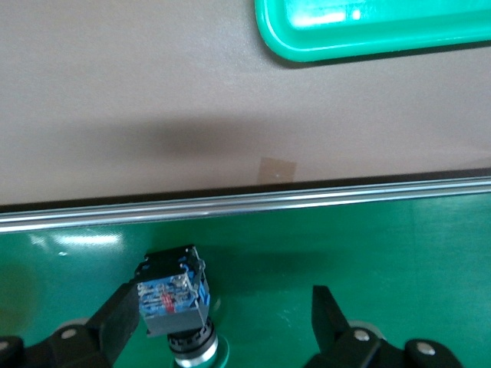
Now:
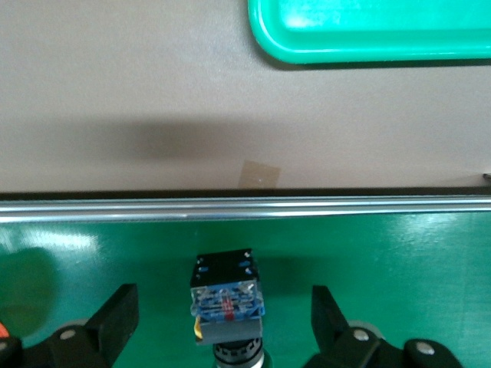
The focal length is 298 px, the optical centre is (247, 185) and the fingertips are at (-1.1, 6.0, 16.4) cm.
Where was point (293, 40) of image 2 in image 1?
[300, 39]
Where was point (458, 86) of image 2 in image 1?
[469, 68]
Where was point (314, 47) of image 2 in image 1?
[321, 44]
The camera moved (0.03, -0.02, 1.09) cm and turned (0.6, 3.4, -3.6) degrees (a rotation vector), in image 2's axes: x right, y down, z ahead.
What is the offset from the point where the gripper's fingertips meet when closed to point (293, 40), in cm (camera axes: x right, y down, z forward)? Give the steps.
Match in image 1: (300, 39)
Lens distortion: small
Corrected for the turn = (300, 39) rotated by (-0.6, -3.4, 3.6) degrees = (291, 47)
Parallax in y = 47 − 40 = 7 px, too small to triangulate
Depth ≈ 18.5 cm
Right of the camera = (x − centre x) × depth / focal length = (293 − 247) × 18.5 / 298 = 2.9 cm
Down from the camera = (y − centre y) × depth / focal length = (40 − 185) × 18.5 / 298 = -9.0 cm
From the fingertips = (right, down, depth) − fingertips = (2.9, -9.0, 18.5) − (-1.1, 6.0, 16.4) = (4.0, -15.0, 2.1) cm
If I closed now, would that point be between the fingertips? no
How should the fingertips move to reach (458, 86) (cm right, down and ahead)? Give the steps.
Match in image 1: (469, 68)
Lens distortion: small
Corrected for the turn = (469, 68) rotated by (-0.6, -3.4, 3.6) degrees = (448, 89)
Parallax in x = 448 − 458 = -10 px
Pixels from centre = 448 − 247 = 201 px
Depth = (focal length × move right − pixels from centre × move ahead) / parallax = (298 × 0.03 − 201 × 1.09) / (-10) = (8.94 − 219.09) / (-10) = -210.15 / (-10) = 21.0 cm
Right of the camera ≈ 15.1 cm
Down from the camera ≈ -7.1 cm
From the fingertips = (right, down, depth) − fingertips = (15.1, -7.1, 21.0) − (-1.1, 6.0, 16.4) = (16.2, -13.1, 4.6) cm
If I closed now, would that point be between the fingertips? no
